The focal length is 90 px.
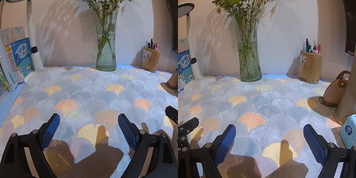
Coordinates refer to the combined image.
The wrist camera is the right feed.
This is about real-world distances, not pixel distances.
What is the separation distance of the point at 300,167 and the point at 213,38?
57.8cm

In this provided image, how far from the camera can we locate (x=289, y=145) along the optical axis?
137 mm

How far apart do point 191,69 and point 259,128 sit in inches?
22.11

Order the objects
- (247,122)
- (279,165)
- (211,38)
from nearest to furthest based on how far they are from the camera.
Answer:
1. (279,165)
2. (247,122)
3. (211,38)

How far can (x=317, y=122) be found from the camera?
0.173 meters

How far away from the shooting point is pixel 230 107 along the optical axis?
0.235 meters

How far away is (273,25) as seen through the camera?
32.9 cm

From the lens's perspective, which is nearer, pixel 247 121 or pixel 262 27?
pixel 247 121

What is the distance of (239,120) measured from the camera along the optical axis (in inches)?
7.59

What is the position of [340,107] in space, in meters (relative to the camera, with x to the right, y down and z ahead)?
(0.172, 0.039, 0.168)

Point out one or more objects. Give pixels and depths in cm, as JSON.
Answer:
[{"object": "round leather pouch", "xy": [335, 92], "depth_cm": 19.3}, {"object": "pen holder", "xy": [310, 67], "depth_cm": 30.8}]

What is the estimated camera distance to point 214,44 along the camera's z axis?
39.4 centimetres

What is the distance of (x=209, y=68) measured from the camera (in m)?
0.464

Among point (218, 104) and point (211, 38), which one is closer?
point (218, 104)

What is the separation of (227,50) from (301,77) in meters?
0.366

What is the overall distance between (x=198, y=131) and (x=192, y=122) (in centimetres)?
6.6

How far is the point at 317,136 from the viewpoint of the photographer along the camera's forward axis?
0.239 feet

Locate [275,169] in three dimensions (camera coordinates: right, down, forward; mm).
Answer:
(13, 118, 101)
